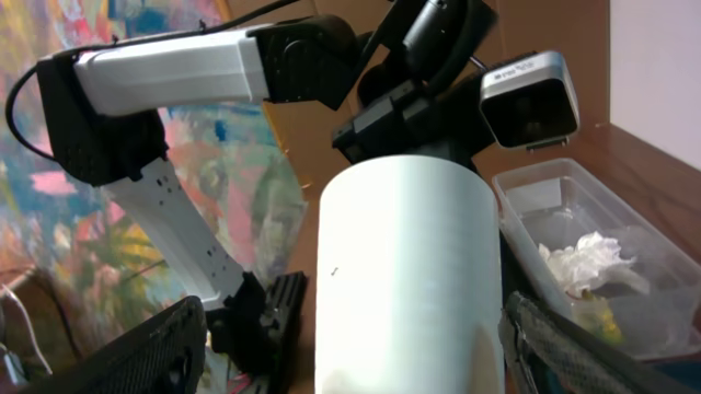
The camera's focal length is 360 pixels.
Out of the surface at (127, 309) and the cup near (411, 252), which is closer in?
cup near (411, 252)

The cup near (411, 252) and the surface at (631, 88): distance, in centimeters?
90.4

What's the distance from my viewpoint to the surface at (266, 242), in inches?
46.1

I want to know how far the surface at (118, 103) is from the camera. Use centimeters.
32.0

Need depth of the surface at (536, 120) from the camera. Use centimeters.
19.3

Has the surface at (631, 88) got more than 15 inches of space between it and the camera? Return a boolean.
true

